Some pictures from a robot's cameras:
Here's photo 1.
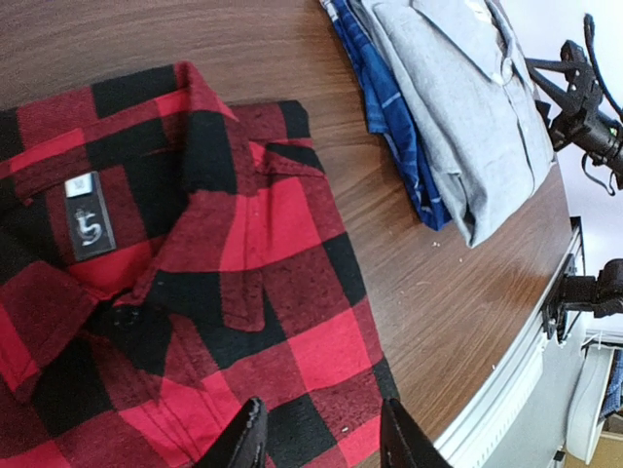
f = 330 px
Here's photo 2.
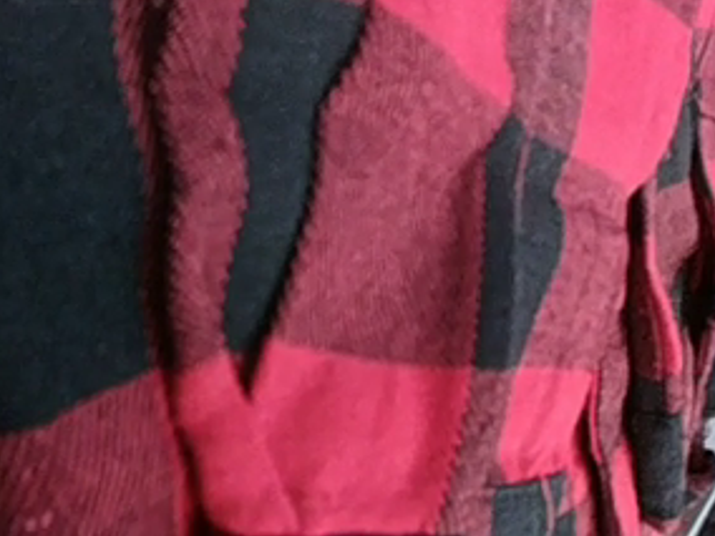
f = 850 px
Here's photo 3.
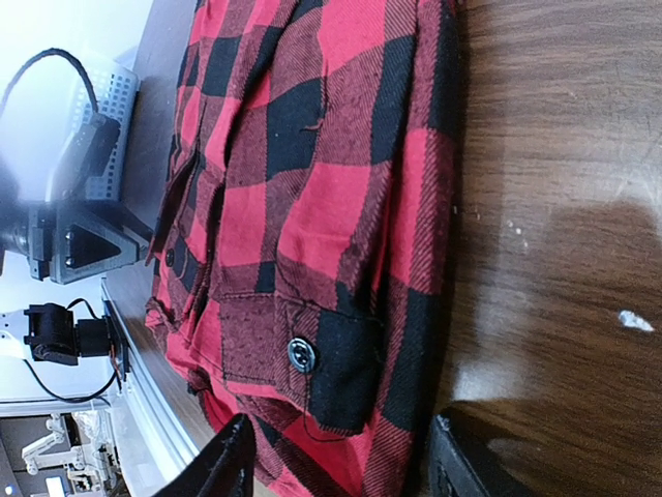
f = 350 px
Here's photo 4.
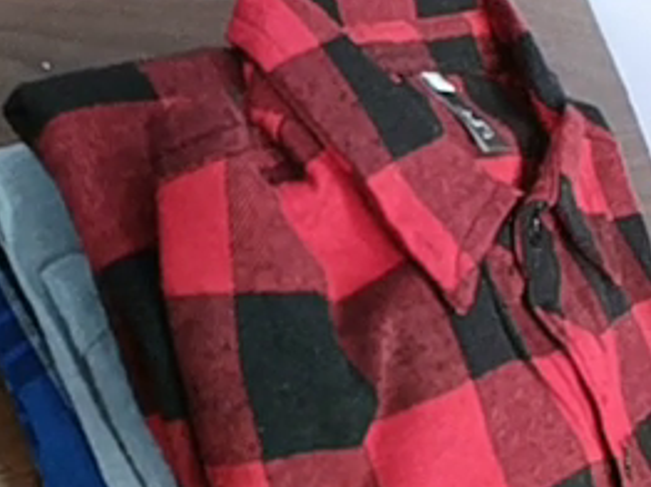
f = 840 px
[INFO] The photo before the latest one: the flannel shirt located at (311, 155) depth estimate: 12 cm
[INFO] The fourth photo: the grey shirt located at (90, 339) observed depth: 20 cm
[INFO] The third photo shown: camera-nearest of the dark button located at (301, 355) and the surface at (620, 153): the surface at (620, 153)
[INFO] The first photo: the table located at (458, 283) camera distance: 29 cm
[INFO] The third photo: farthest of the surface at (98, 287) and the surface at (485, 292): the surface at (98, 287)
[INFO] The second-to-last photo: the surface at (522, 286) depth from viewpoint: 8 cm
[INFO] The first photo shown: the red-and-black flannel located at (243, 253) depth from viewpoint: 15 cm
